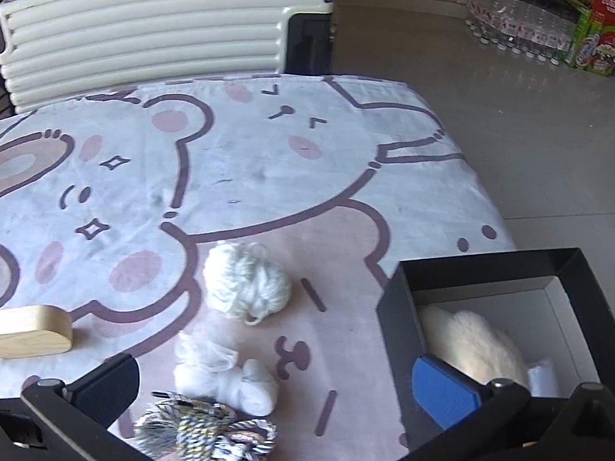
**Question:** If you measured from the camera, would the black box at (543, 297) or the wooden block at (34, 330) be closer?
**Answer:** the wooden block

**Question:** How wide should I open the fingers to get around the white yarn ball at (247, 285)?
**Answer:** 6.5 centimetres

**Question:** I'd like the distance from the camera to the white yarn ball at (247, 285).
**Answer:** 30.3 centimetres

